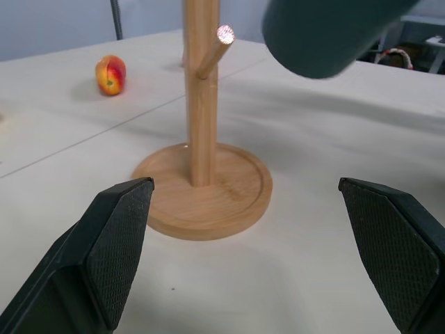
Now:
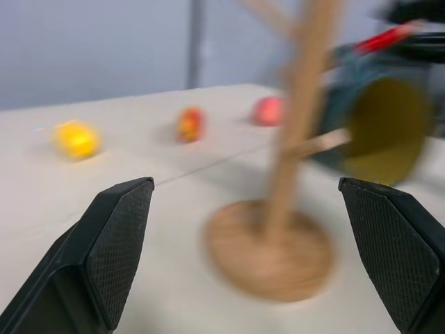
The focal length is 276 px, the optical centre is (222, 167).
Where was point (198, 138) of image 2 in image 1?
[124, 89]
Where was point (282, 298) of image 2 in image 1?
[219, 231]
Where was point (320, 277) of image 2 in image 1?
[256, 204]
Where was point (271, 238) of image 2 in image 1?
[203, 175]
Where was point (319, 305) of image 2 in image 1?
[257, 231]
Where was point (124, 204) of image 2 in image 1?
on the gripper
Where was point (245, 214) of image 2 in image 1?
[176, 157]
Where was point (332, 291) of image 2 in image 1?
[269, 215]
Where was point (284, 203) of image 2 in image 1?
[209, 134]
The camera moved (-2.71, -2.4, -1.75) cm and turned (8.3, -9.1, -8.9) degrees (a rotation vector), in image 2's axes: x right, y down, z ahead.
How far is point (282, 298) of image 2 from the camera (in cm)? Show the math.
In image 1: (219, 231)
Lens distortion: small
With the camera's turn undone = (219, 231) rotated by (-8.3, 9.1, 8.9) degrees = (250, 278)
Parallax in x = 250 - 282 = -32 px
Pixels from centre = 250 - 222 = 28 px
Depth = (focal length * move right - pixels from centre * move ahead) / parallax = (276 * (-2.71) - 28 * (-1.75)) / (-32) = (-747.96 - (-49)) / (-32) = -698.96 / (-32) = 21.8 cm
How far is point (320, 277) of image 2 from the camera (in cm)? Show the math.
In image 1: (256, 204)
Lens distortion: small
With the camera's turn undone = (256, 204) rotated by (-8.3, 9.1, 8.9) degrees = (294, 256)
Parallax in x = 294 - 320 = -26 px
Pixels from centre = 294 - 222 = 72 px
Depth = (focal length * move right - pixels from centre * move ahead) / parallax = (276 * (-2.71) - 72 * (-1.75)) / (-26) = (-747.96 - (-126)) / (-26) = -621.96 / (-26) = 23.9 cm
